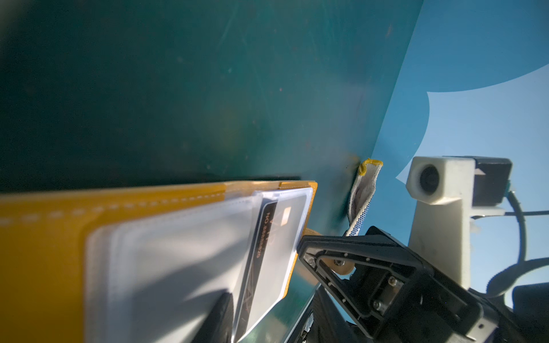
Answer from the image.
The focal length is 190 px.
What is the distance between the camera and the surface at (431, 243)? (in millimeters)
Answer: about 147 mm
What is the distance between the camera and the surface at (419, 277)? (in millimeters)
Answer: about 130 mm
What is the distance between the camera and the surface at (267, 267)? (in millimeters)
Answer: about 120 mm
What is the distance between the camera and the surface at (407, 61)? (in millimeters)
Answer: about 489 mm
